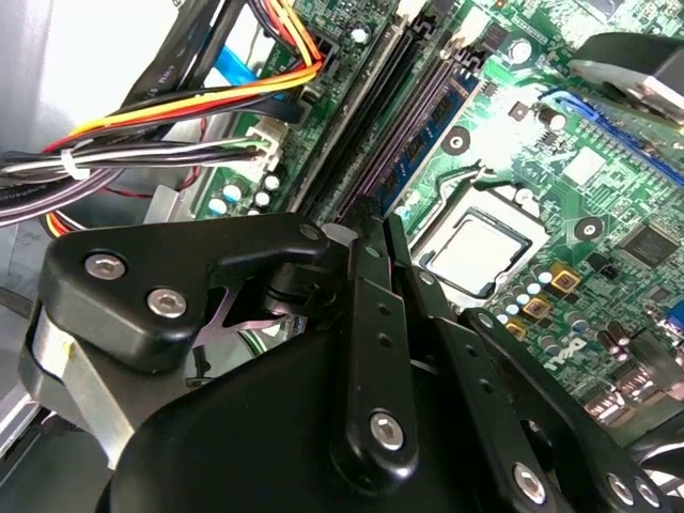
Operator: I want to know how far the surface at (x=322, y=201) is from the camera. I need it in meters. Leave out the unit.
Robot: 0.181
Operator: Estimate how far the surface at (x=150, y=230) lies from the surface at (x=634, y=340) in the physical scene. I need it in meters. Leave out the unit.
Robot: 0.236
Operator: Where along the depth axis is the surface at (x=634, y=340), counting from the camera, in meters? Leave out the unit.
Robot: 0.216
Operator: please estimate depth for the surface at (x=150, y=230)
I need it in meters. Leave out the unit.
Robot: 0.088
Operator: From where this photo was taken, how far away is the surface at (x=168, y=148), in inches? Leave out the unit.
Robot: 5.1
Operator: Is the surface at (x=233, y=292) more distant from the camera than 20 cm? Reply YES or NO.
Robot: NO
